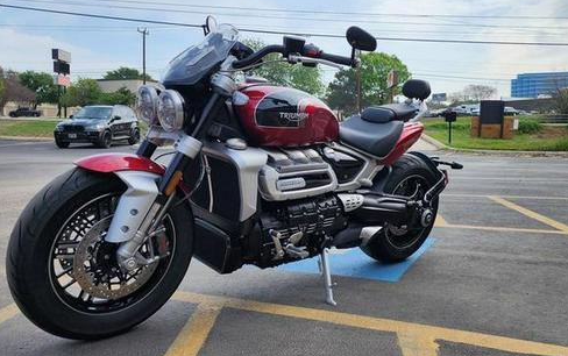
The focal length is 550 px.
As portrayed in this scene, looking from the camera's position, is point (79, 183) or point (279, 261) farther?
point (279, 261)

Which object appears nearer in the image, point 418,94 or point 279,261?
point 279,261

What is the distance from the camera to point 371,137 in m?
4.14

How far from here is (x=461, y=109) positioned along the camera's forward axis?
67537 mm

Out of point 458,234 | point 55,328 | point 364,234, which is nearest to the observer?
point 55,328

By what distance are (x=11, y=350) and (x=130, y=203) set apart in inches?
39.7

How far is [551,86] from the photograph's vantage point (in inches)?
2848

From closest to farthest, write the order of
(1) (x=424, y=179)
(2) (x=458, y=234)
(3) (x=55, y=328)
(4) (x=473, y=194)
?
(3) (x=55, y=328)
(1) (x=424, y=179)
(2) (x=458, y=234)
(4) (x=473, y=194)

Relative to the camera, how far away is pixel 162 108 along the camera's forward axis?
2955mm

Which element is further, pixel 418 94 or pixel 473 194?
pixel 473 194

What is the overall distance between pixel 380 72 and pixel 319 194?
53698 mm

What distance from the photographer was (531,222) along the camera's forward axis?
6.42 metres

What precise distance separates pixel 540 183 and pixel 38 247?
32.0 ft

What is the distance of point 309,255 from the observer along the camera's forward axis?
360cm

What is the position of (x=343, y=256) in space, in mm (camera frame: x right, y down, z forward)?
(529, 695, 4896)

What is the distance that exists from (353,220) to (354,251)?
3.70ft

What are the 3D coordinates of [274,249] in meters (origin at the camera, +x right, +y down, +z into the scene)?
(-0.06, 0.43, 3.32)

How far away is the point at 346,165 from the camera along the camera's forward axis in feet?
13.1

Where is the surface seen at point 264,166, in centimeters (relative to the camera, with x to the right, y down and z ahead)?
(-12, -7, 328)

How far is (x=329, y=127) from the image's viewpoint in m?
3.84

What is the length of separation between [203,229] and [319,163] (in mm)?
918

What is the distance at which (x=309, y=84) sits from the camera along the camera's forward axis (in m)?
4.00

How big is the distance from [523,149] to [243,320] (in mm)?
19856
